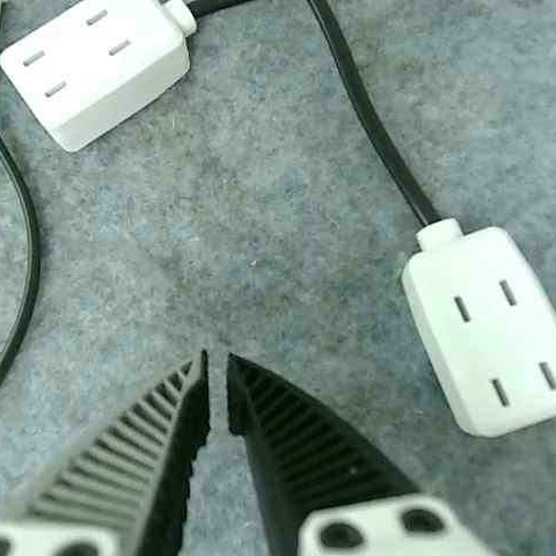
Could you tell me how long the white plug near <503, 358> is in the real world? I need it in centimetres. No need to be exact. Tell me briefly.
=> I make the white plug near <503, 358> about 6 cm.
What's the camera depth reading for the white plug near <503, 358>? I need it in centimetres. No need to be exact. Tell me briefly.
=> The camera is 13 cm from the white plug near <503, 358>.
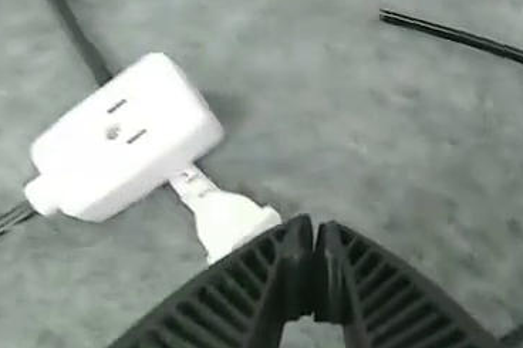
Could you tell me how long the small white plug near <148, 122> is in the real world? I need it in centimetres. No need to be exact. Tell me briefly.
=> I make the small white plug near <148, 122> about 6 cm.
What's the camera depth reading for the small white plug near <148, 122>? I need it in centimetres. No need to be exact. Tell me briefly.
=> The camera is 19 cm from the small white plug near <148, 122>.
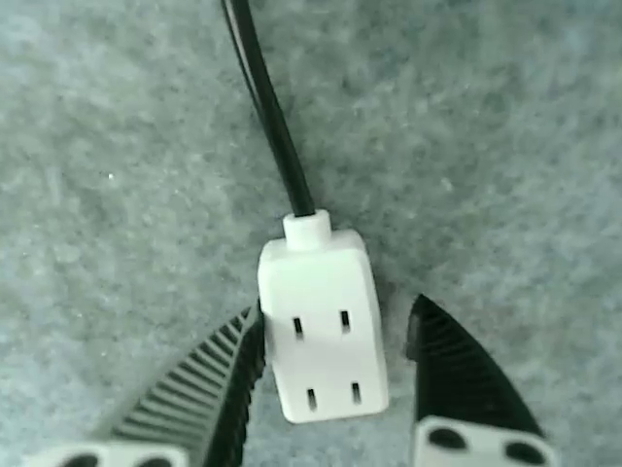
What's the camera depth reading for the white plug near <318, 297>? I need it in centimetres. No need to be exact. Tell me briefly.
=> The camera is 11 cm from the white plug near <318, 297>.
